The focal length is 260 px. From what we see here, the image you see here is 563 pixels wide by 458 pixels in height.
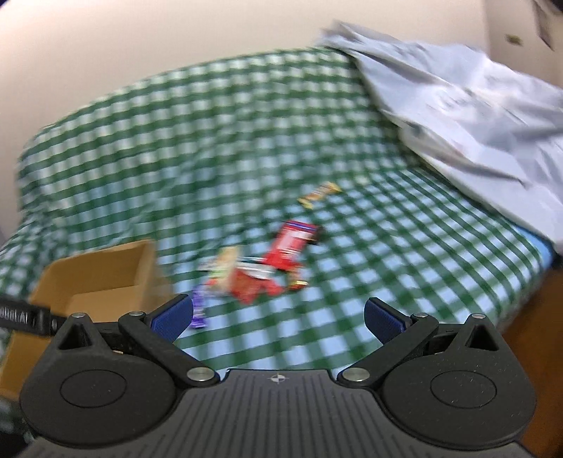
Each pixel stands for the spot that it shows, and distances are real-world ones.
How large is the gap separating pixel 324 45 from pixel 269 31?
7.92 inches

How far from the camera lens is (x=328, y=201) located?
2.363 feet

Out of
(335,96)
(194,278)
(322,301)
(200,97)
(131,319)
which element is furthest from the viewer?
(335,96)

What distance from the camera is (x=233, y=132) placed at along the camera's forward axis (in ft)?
2.204

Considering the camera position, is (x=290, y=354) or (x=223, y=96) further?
(x=223, y=96)

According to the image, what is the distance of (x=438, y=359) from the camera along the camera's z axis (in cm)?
5.5

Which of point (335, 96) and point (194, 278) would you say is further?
point (335, 96)

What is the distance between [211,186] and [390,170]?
0.580m

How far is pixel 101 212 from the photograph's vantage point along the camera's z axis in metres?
0.656

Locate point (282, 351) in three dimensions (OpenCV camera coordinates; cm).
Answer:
(0.5, 17.7, 37.6)

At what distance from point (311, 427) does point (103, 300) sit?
1.919 ft

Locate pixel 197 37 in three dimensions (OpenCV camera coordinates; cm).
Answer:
(-26.2, -64.0, 64.4)

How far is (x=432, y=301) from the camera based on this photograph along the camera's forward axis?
0.403 metres

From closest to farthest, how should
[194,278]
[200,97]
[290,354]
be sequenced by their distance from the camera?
[290,354]
[194,278]
[200,97]

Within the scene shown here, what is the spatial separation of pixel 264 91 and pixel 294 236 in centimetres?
44.7

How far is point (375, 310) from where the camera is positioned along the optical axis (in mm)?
113

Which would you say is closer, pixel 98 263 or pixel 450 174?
pixel 98 263

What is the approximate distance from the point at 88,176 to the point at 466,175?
114.7cm

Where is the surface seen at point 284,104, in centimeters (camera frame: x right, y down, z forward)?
(1.7, -38.9, 71.4)

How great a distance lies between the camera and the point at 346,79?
749 millimetres

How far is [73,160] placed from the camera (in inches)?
23.13

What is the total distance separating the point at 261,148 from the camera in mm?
715

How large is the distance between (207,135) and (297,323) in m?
0.558
